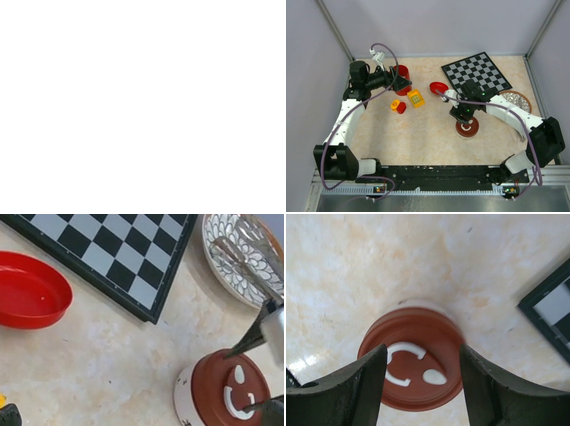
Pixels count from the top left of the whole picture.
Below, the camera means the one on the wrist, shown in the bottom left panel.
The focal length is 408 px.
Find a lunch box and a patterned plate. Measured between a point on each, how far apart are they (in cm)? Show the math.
Lunch box: at (222, 398), depth ≈ 47.8 cm
Patterned plate: at (222, 223), depth ≈ 69.3 cm
Offset in the image plane ≈ 28.2 cm
Depth offset = 69.3 - 47.8 = 21.5 cm
Straight-line distance = √(offset in the image plane² + depth offset²) = √(28.2² + 21.5²) = 35.5 cm
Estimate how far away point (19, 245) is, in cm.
47.2
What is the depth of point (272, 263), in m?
0.706
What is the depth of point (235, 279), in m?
0.637
